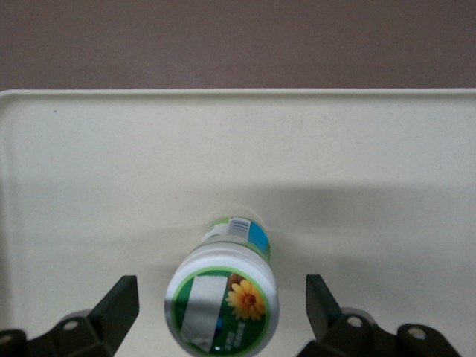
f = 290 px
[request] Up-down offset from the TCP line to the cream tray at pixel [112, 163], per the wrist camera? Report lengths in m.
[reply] up 0.056
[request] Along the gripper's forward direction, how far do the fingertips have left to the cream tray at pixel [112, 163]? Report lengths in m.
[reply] 0.066
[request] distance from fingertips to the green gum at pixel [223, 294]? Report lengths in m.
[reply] 0.024
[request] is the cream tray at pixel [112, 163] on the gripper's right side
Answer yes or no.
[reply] No.
